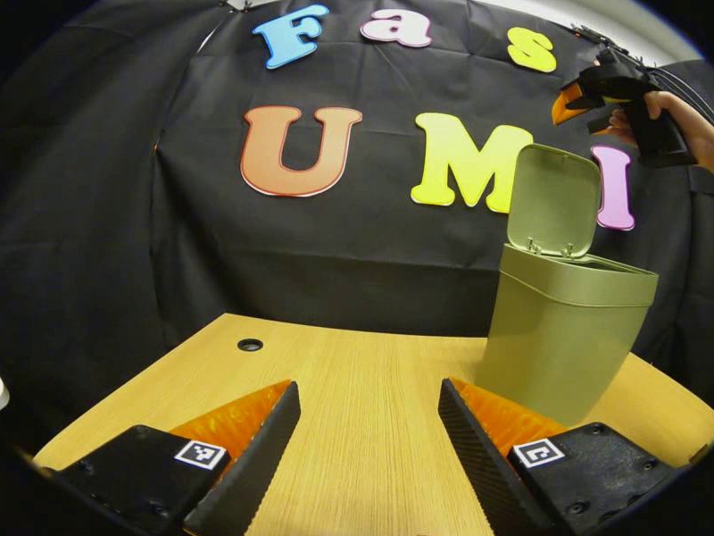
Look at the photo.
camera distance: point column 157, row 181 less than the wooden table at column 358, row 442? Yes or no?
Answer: No
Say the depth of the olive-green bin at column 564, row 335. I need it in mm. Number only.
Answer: 226
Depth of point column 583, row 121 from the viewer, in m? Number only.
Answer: 0.592
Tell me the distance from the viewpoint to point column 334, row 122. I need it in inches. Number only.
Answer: 24.0
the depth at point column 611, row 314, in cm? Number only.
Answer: 20.3
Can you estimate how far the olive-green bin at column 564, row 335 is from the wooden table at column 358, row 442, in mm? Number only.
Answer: 268
